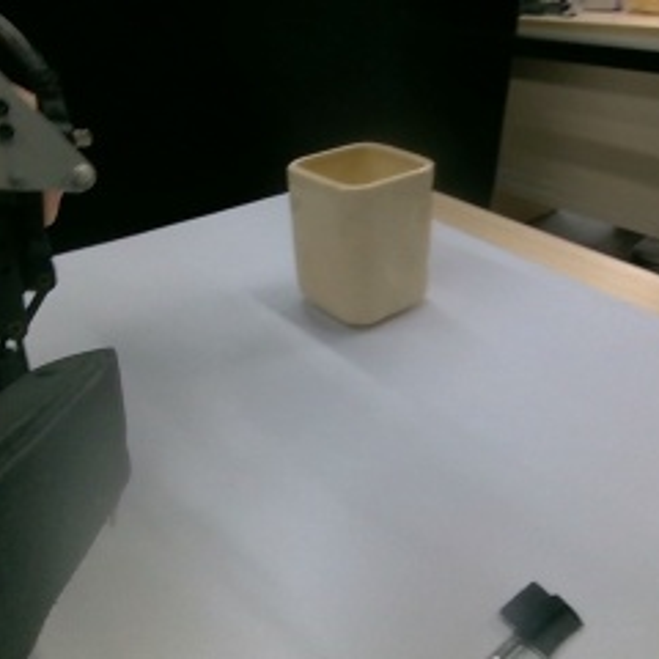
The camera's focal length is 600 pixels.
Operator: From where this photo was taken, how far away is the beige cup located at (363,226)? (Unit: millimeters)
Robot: Its depth is about 392 mm.
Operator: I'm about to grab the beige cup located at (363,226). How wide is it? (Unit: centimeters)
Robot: roughly 9.7 cm
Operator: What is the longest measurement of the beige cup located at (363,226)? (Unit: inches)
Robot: It's about 5.5 in long.
